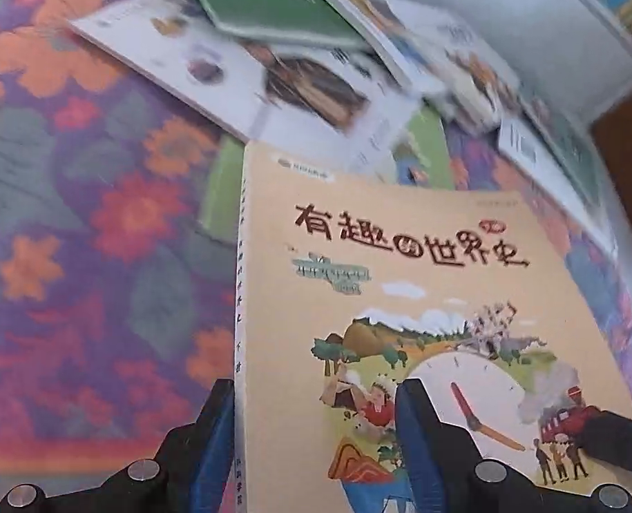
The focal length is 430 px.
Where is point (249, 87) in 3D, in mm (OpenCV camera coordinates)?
(-44, -114, 267)

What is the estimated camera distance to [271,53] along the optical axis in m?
0.292

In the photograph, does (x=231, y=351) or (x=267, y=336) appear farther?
(x=231, y=351)

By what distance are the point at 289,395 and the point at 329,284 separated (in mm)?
42

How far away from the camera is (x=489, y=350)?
0.152 meters

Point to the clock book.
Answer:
[412, 373]

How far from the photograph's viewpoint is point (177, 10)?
0.930 ft

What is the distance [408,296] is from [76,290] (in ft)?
0.491

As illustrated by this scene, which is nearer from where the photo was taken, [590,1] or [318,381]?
[318,381]

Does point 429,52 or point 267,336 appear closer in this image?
point 267,336

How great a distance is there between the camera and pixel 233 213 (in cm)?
23.7

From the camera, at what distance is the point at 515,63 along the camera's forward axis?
0.575 meters

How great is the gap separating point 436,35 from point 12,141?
1.340 ft

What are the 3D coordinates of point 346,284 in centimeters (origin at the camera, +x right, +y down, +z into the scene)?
(1.1, 1.0, 14.9)

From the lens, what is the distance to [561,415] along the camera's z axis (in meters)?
0.142

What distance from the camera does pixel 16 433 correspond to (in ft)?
0.444

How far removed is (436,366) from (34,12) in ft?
1.159

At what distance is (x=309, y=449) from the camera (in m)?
0.115

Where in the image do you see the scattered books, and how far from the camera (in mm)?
(295,55), 303 mm
